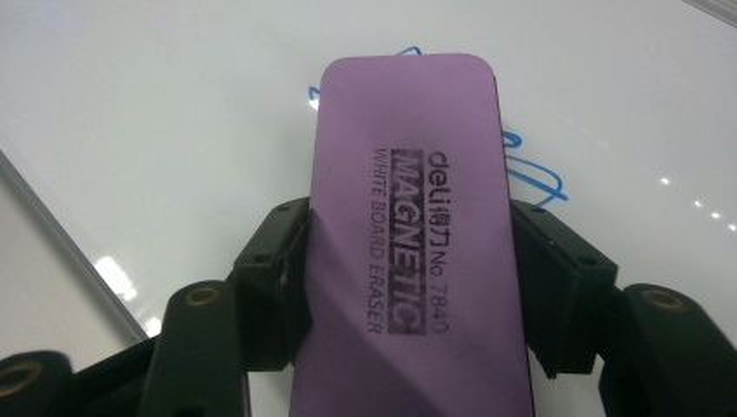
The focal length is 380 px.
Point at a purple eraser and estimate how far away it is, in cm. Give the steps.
Position in the image: (412, 351)
Endpoints: (310, 235), (511, 235)
Size in pixels = 511 - 310 = 201 px
Physical size ≈ 4.3 cm
Depth = focal length × physical size / size in pixels = 380 × 4.3 / 201 = 8.1 cm
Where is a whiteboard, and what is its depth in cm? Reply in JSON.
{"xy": [157, 112], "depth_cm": 14.3}
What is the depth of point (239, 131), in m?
0.139
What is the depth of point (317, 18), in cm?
15.8
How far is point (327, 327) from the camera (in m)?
0.077
